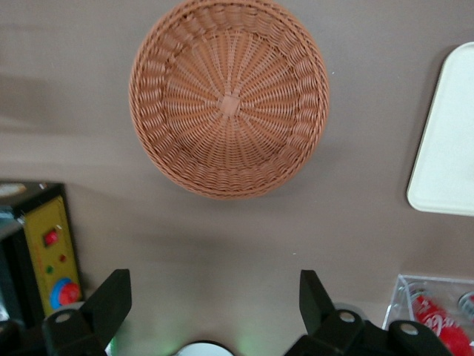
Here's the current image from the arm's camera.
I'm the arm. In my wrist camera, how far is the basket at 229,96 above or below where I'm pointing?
up: 13.7 cm
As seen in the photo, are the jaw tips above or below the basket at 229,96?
below
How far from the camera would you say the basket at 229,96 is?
~45.8 cm
